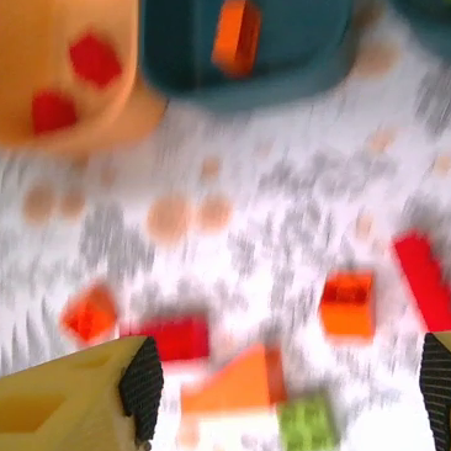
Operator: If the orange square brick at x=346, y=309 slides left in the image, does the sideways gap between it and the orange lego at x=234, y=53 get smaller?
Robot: yes
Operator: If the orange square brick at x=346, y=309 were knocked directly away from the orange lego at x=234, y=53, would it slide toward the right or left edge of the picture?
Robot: right
